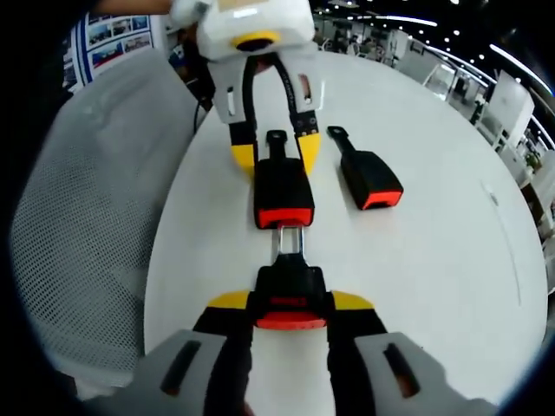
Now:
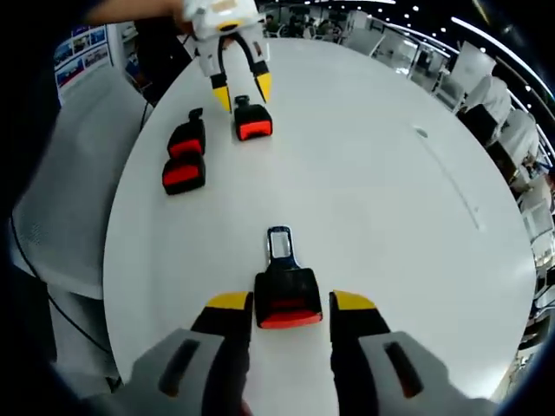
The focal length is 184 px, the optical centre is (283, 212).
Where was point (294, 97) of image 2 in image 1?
[394, 143]
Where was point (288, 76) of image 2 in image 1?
[373, 107]
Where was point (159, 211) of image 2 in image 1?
hidden
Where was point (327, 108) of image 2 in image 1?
[428, 168]
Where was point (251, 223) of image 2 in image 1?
hidden
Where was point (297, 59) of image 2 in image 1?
[368, 83]
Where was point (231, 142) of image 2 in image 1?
[345, 209]
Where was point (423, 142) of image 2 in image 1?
[495, 214]
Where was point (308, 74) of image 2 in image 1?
[391, 109]
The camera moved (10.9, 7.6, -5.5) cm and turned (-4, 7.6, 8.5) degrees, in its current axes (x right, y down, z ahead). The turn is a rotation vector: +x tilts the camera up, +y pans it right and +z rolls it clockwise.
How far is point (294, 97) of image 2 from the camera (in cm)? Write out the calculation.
Same point in image 1: (394, 143)
Lens distortion: too large to triangulate
Estimated depth ≈ 31.8 cm
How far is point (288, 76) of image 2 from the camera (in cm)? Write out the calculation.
Same point in image 1: (373, 107)
Lens distortion: too large to triangulate
Estimated depth ≈ 39.1 cm
